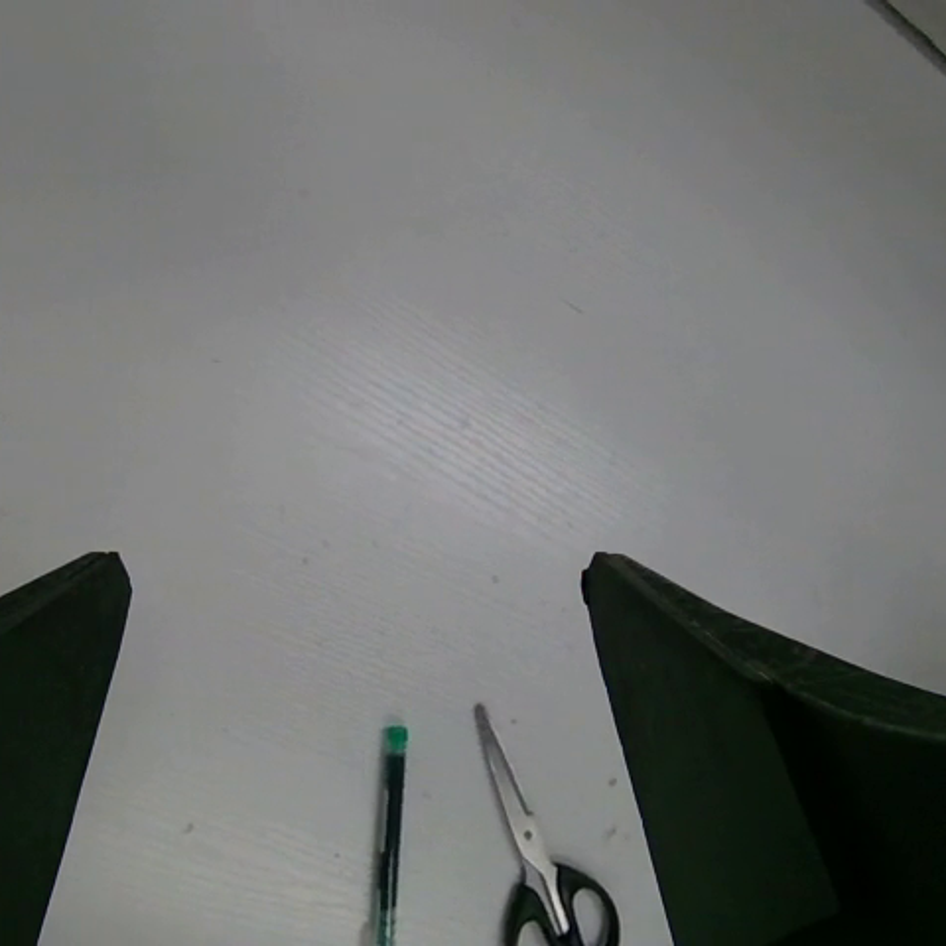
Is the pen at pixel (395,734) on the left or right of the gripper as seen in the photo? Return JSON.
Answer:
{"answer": "right"}
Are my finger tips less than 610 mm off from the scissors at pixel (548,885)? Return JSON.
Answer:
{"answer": true}
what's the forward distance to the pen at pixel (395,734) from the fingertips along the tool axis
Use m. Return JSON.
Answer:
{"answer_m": 0.057}
